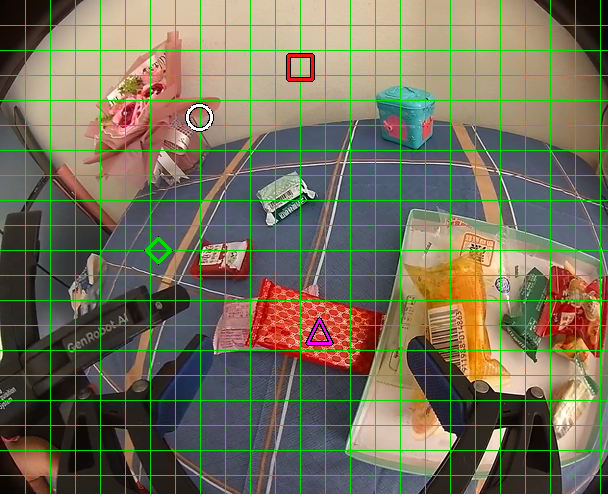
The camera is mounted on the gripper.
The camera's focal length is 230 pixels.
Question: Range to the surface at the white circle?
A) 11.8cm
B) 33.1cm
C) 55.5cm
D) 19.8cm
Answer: B

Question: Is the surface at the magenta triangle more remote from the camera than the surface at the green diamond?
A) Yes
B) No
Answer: B

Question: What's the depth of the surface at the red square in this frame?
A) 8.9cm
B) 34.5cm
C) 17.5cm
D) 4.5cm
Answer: B

